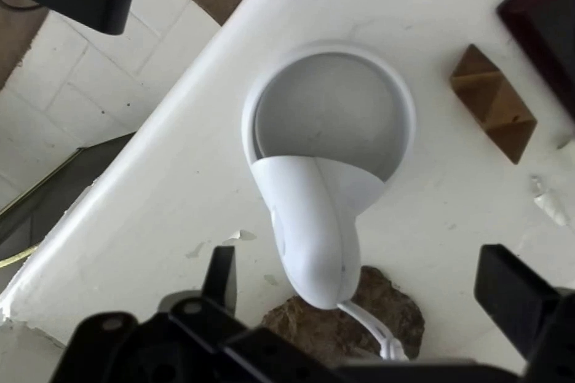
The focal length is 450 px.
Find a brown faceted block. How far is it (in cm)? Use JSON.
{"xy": [492, 105], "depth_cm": 23.1}
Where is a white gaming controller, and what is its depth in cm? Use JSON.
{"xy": [315, 232], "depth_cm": 17.2}
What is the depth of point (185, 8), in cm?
140.8
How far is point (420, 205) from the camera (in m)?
0.280
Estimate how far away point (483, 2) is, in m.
0.222
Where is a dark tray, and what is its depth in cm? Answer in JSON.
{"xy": [554, 78], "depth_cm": 23.4}
